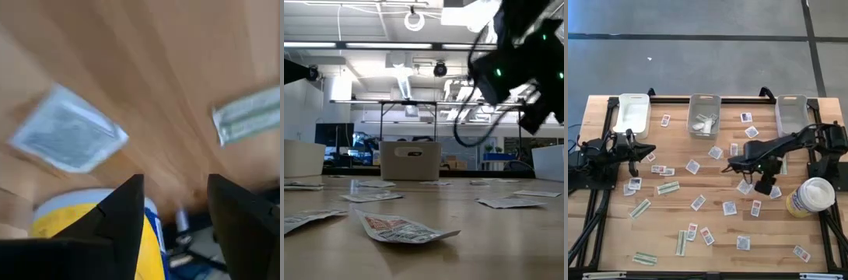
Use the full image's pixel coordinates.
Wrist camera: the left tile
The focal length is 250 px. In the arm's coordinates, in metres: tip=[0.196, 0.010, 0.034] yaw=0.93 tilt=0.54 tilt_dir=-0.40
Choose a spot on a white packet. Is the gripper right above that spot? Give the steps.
White packet: pixel (70, 139)
Spot straight below the gripper: (161, 100)
Offset right in the picture: about -0.057 m
Offset up in the picture: about -0.022 m
Picture right, in the arm's axes = (cos(yaw), sin(yaw)) = (cos(0.93), sin(0.93)) = (0.598, 0.802)
Picture up, in the arm's axes = (-sin(yaw), cos(yaw)) = (-0.802, 0.598)
Move = offset right * picture right + offset up * picture up = -0.057 * (0.598, 0.802) + (-0.022) * (-0.802, 0.598) = (-0.016, -0.059) m
New position = tip + move = (0.196, 0.010) + (-0.016, -0.059) = (0.180, -0.049) m
Length of the move = sqrt((-0.016)^2 + (-0.059)^2) = 0.061 m
Lined up (within 0.02 m)? 0.061 >= 0.02, so no
